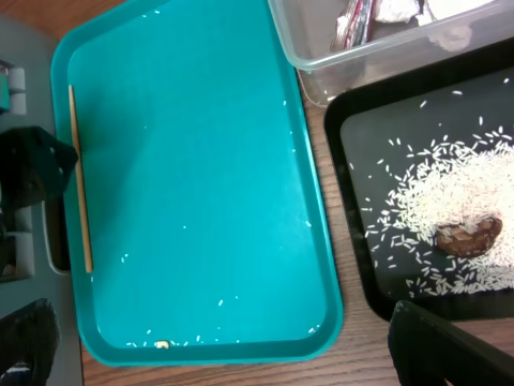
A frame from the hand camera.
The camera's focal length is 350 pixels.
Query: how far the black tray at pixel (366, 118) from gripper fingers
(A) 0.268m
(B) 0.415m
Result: (A) 0.268m
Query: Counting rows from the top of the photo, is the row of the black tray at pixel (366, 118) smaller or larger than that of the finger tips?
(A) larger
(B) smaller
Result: (B) smaller
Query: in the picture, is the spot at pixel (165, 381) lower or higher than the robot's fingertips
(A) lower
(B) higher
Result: (A) lower
